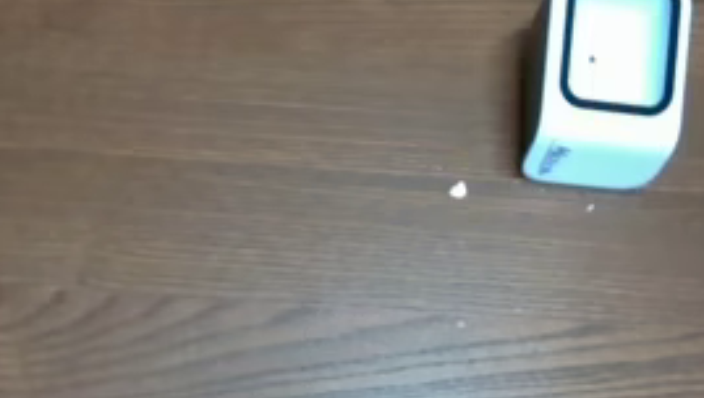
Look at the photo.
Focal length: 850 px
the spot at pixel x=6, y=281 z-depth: 0.504 m
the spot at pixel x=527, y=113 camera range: 0.568 m
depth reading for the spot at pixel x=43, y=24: 0.571 m
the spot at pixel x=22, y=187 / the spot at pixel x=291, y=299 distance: 0.178 m
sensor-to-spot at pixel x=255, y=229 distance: 0.532 m
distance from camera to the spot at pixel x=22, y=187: 0.528 m
